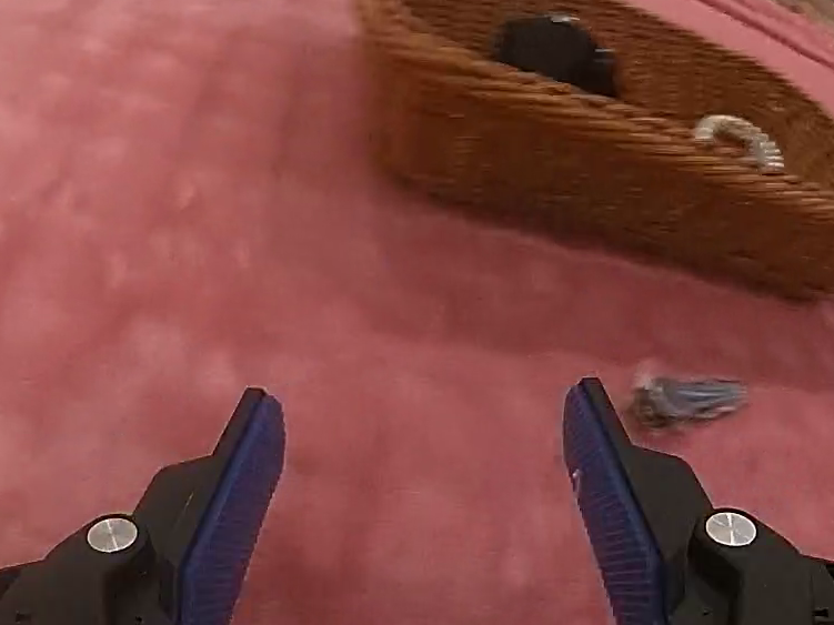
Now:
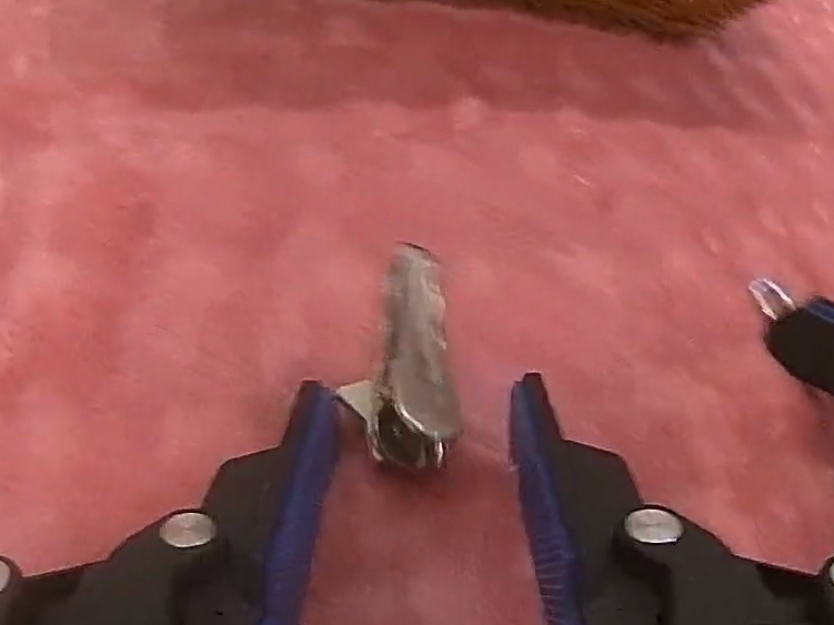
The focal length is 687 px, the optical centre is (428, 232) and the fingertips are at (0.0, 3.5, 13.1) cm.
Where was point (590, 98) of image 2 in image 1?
[739, 362]
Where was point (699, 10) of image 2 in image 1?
[829, 278]
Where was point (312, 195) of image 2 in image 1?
[523, 441]
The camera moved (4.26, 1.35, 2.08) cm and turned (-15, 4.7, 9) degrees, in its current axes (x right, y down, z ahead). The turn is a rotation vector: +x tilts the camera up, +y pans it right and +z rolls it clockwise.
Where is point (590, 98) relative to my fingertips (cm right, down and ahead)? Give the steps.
In image 1: (739, 362)
Lens distortion: too large to triangulate
Depth by eye ≈ 22.3 cm
Right of the camera ≈ 5.4 cm
Down from the camera ≈ -4.5 cm
Offset = (right, down, depth) - fingertips = (5.4, -4.5, 22.3) - (0.0, 3.5, 13.1) = (5.4, -8.0, 9.2) cm
Would the fingertips close on that exact spot? no
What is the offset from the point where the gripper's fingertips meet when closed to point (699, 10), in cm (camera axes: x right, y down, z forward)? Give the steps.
In image 1: (829, 278)
Lens distortion: too large to triangulate
Depth by eye ≈ 26.2 cm
Right of the camera ≈ 11.4 cm
Down from the camera ≈ -9.3 cm
Offset = (right, down, depth) - fingertips = (11.4, -9.3, 26.2) - (0.0, 3.5, 13.1) = (11.4, -12.8, 13.1) cm
Would the fingertips close on that exact spot? no
